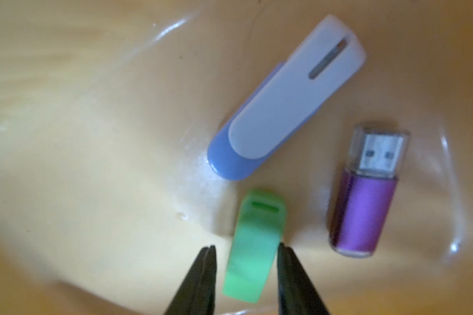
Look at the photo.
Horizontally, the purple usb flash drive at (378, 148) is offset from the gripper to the right.
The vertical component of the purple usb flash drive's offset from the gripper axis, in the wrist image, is 2.0 inches up.
